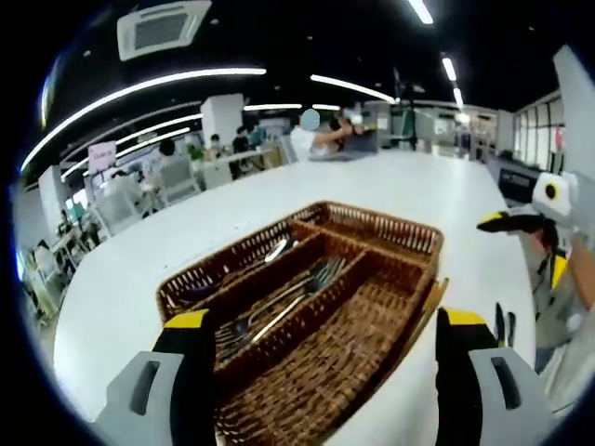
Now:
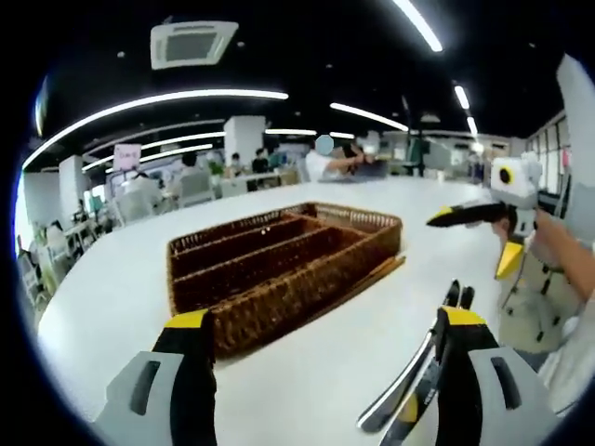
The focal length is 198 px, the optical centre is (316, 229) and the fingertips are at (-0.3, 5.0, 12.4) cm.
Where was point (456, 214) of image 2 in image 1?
[502, 220]
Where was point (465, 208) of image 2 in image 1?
[510, 216]
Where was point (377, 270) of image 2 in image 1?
[427, 304]
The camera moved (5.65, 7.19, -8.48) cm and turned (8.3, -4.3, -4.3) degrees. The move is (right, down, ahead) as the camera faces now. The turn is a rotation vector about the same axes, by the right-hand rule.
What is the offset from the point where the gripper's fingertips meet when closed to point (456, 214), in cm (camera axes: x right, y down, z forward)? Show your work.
Same point in image 1: (502, 220)
Lens distortion: too large to triangulate
Depth by eye: about 24.0 cm
Right of the camera: about 21.0 cm
Down from the camera: about -2.2 cm
From the fingertips = (right, down, depth) - fingertips = (21.0, -2.2, 24.0) - (-0.3, 5.0, 12.4) = (21.3, -7.2, 11.6) cm
Between the fingers? no
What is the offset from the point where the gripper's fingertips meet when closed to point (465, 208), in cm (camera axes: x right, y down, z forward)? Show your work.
Same point in image 1: (510, 216)
Lens distortion: too large to triangulate
Depth by eye: about 23.3 cm
Right of the camera: about 22.4 cm
Down from the camera: about -3.1 cm
From the fingertips = (right, down, depth) - fingertips = (22.4, -3.1, 23.3) - (-0.3, 5.0, 12.4) = (22.7, -8.1, 10.9) cm
Between the fingers? no
